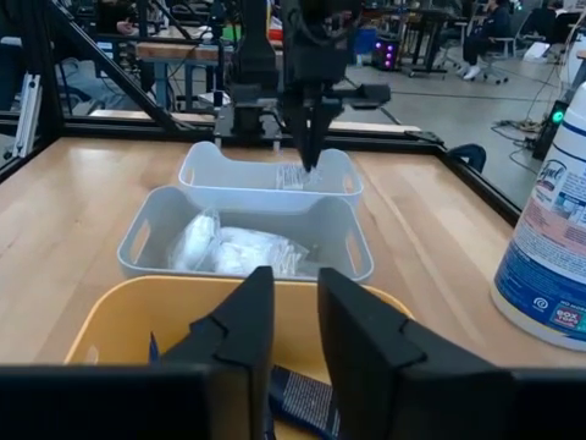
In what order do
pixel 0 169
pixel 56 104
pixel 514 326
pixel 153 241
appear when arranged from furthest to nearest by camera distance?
pixel 56 104, pixel 0 169, pixel 514 326, pixel 153 241

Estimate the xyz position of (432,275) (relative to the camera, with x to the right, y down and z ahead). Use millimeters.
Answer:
(151, 60, 442)

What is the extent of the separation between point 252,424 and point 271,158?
65.0 centimetres

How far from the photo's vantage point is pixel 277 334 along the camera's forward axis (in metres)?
0.292

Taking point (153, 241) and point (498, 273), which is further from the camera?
point (498, 273)

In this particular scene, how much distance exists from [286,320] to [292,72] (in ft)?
0.877

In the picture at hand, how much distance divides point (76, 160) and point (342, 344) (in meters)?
0.656

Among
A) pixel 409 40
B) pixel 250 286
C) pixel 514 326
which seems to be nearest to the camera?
pixel 250 286

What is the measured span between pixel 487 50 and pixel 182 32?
4963 millimetres

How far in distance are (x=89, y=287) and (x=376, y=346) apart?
14.34 inches

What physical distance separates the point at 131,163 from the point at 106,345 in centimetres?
44.6

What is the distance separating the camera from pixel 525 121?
13.875 feet

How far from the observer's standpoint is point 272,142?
733 millimetres

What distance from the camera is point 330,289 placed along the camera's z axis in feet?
0.305

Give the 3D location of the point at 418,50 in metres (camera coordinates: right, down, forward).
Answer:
(1.744, -2.374, 5.674)

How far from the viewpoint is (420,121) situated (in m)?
4.149

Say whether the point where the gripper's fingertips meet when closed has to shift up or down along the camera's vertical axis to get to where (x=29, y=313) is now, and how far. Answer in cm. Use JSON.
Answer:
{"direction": "down", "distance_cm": 6.4}

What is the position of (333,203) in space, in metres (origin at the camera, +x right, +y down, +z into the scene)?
(0.040, -0.017, 0.403)

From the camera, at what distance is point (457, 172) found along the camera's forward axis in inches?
27.74

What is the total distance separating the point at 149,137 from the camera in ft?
2.358

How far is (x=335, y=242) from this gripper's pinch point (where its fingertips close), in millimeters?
304

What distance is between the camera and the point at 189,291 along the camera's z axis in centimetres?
27.0

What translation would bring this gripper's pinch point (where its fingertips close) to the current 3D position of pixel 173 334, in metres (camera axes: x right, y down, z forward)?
(-0.089, 0.065, 0.173)

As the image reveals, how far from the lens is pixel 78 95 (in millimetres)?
2363

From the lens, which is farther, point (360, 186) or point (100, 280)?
point (360, 186)

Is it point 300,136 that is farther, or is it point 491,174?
point 491,174

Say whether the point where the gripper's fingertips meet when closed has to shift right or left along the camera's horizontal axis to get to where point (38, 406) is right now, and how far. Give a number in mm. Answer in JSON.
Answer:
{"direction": "left", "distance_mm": 23}
